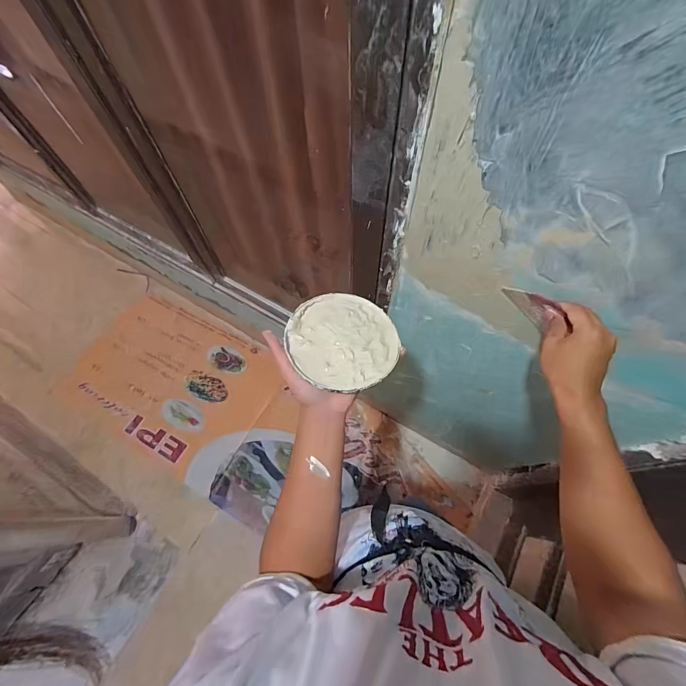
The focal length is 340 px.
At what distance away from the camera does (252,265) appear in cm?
157.1

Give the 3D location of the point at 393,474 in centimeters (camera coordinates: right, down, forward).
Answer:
(20.7, 54.0, 138.0)

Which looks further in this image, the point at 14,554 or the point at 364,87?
the point at 14,554

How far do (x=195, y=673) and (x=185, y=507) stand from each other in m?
1.269

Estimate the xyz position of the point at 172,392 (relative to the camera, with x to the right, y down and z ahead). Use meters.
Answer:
(-0.793, 0.229, 1.558)

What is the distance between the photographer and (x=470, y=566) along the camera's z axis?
1.273ft

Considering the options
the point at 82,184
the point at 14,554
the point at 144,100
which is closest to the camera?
the point at 144,100

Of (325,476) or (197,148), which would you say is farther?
(197,148)

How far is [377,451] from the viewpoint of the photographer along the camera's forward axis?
142.0cm

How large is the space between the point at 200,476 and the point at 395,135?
4.587ft

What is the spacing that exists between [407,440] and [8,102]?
6.358ft

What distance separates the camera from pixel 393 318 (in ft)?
2.684

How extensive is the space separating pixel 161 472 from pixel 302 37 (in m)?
1.526

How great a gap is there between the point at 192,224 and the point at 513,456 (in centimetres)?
131.9

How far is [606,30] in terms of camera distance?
0.892ft

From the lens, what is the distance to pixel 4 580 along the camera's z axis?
3.223ft

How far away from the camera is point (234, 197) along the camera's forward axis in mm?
1213

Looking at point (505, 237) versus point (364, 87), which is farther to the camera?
point (505, 237)

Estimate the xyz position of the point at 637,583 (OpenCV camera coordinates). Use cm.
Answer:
(29.6, 24.2, 33.7)

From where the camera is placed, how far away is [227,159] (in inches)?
41.94

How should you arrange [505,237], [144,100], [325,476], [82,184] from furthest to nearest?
1. [82,184]
2. [144,100]
3. [505,237]
4. [325,476]

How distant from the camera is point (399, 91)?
16.07 inches

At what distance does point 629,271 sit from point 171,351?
66.82 inches
